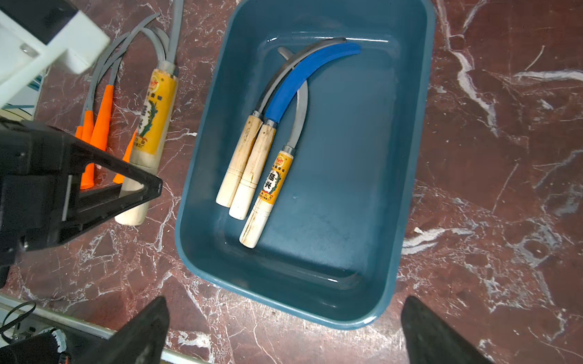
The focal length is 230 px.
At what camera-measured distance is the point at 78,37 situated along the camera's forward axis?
0.457 feet

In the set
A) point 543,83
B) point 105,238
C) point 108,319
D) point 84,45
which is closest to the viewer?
point 84,45

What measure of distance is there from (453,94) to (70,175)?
39.0 cm

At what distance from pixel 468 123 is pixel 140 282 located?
50.9 cm

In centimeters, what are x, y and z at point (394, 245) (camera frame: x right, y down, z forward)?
(9.6, 5.5, 22.4)

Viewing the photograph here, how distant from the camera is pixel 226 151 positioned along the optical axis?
340 millimetres

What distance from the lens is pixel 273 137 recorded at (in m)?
0.329

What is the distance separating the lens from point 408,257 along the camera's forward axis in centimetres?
28.7

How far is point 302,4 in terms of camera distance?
1.013ft

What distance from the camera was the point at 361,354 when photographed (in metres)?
0.284

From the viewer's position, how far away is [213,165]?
1.052 feet

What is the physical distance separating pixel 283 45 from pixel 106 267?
0.448 m

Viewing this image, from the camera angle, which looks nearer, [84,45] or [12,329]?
[84,45]

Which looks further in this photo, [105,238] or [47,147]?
[105,238]

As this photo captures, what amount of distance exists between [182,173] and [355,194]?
273mm

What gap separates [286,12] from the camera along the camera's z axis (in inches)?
12.74

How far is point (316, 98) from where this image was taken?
1.104 ft

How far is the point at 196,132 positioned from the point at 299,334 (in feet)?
1.044

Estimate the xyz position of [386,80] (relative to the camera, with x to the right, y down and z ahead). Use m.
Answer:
(0.128, -0.129, 0.318)

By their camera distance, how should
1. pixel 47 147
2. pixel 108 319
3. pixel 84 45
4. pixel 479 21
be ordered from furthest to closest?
pixel 108 319
pixel 479 21
pixel 84 45
pixel 47 147

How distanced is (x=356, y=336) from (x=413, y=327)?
0.761 ft

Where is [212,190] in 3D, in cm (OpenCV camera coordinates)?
(-11.2, 1.0, 32.6)

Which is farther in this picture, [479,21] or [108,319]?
[108,319]
